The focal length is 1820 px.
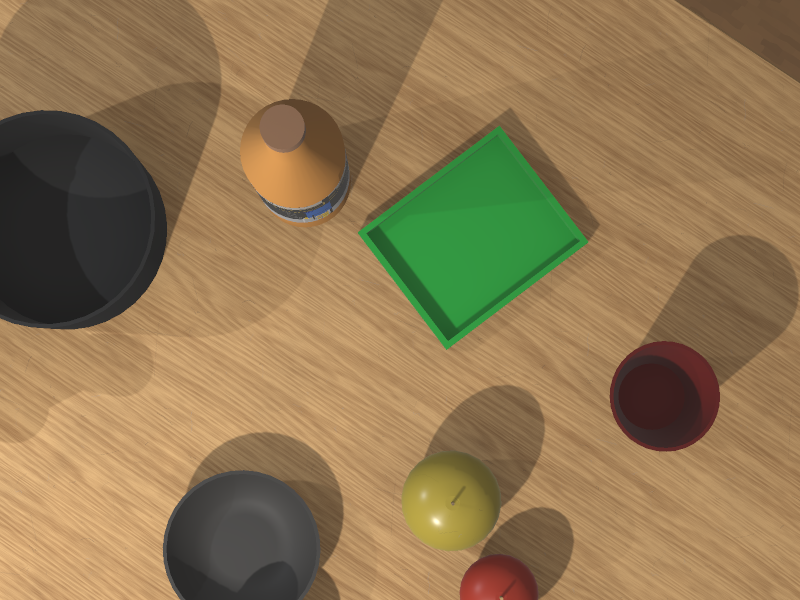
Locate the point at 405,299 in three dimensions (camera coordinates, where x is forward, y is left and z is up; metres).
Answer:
(1.504, -0.005, 0.000)

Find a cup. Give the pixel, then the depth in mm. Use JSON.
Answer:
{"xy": [664, 396], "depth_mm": 1496}

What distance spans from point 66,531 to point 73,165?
302 mm

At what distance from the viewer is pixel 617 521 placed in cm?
149.4

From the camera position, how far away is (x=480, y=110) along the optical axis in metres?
1.513

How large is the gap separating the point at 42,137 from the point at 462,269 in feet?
1.195

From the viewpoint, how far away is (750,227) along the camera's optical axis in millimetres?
1508

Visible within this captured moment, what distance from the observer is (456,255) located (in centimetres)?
150.3

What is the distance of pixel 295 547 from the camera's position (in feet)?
4.869

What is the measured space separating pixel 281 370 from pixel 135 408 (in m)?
0.124

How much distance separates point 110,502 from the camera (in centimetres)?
149.5

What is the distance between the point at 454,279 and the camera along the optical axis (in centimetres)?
150.2

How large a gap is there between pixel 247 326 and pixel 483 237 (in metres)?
0.208

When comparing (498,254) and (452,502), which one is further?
(498,254)

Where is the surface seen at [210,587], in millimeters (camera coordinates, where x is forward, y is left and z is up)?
(1482, 154, -234)

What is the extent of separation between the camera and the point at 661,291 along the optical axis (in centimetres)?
150.5

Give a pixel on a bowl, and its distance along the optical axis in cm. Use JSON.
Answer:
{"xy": [241, 540], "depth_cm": 148.9}
